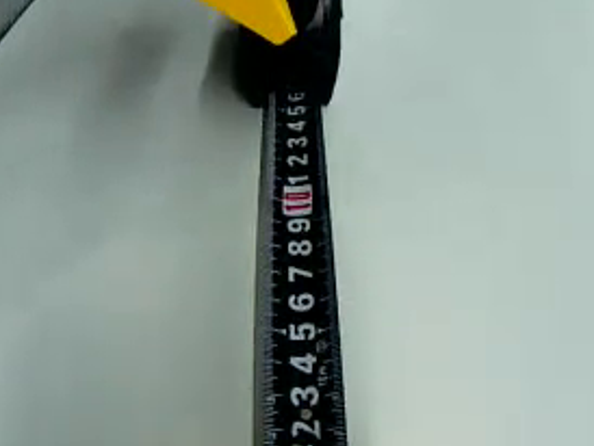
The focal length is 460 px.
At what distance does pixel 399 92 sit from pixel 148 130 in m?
0.122

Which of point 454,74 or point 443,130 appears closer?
point 443,130

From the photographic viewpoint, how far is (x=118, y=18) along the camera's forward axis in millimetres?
273

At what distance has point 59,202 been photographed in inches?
7.28

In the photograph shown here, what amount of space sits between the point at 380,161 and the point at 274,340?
94mm

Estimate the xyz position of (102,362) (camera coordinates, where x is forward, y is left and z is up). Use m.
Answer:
(0.144, 0.067, -0.048)

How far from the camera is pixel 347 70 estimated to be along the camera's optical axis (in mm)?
226

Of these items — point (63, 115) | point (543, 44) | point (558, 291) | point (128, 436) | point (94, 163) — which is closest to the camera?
point (128, 436)

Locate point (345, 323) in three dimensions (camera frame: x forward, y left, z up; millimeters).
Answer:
(151, -16, -34)

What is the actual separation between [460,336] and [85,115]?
7.98 inches

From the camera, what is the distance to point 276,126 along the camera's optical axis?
0.614 feet

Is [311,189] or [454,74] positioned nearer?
[311,189]

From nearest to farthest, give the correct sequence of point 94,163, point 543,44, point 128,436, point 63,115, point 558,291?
point 128,436
point 558,291
point 94,163
point 63,115
point 543,44

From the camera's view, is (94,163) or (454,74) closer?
(94,163)

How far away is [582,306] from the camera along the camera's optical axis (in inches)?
5.91

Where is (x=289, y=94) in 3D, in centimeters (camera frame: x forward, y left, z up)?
(19.8, 0.3, 5.7)

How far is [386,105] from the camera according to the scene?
8.31 inches

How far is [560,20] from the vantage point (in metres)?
0.268

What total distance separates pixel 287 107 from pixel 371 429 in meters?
0.133

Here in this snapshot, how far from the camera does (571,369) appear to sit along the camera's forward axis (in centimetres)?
13.7

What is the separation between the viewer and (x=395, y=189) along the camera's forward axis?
0.182 metres

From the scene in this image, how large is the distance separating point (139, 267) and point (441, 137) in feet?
0.459

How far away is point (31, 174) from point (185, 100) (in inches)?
3.32
